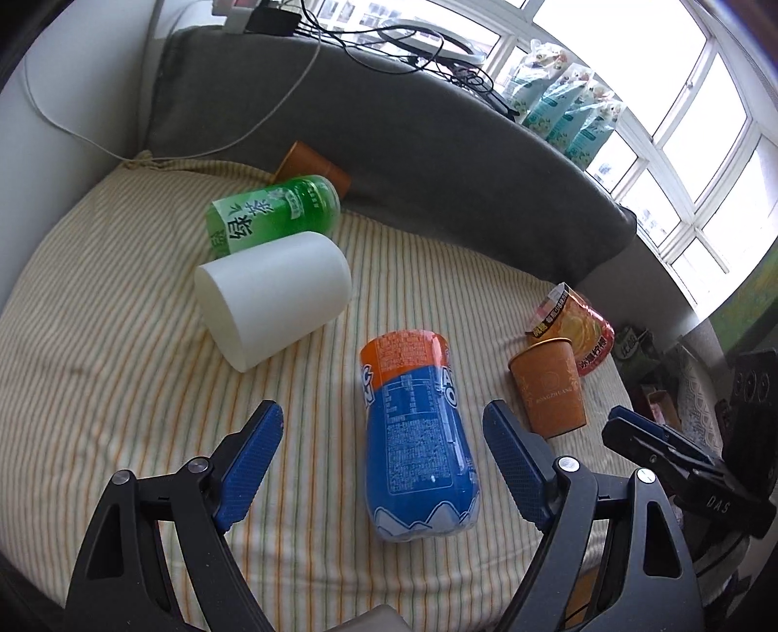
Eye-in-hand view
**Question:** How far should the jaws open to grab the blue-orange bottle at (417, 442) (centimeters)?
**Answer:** about 5.5 centimeters

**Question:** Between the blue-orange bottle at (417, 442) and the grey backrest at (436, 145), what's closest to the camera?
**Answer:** the blue-orange bottle

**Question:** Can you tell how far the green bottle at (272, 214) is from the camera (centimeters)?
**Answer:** about 21.9 centimeters

